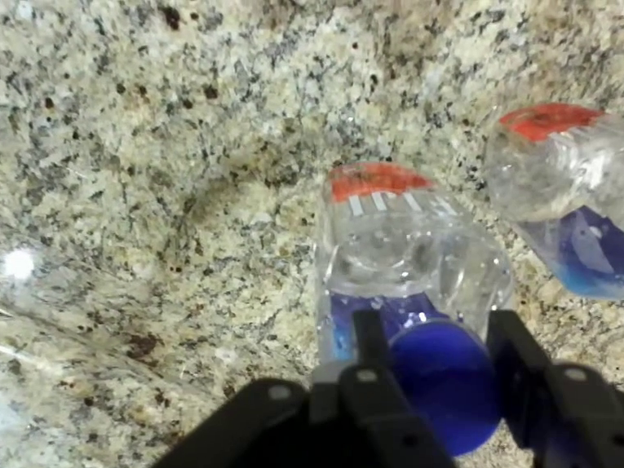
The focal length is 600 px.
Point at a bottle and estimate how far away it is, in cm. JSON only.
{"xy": [605, 188], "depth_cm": 22.5}
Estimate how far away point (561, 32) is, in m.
0.325
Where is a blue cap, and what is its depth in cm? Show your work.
Pixel: (442, 361)
Opposite edges: (419, 324), (484, 442)
Size in pixels = √((484 - 419)² + (442 - 324)²) = 135 px
Actual size ≈ 3.5 cm
Distance from the camera = focal length · actual size / size in pixels = 600 · 3.5 / 135 = 15.6 cm
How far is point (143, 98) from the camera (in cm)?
33.5
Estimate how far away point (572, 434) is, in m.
0.105
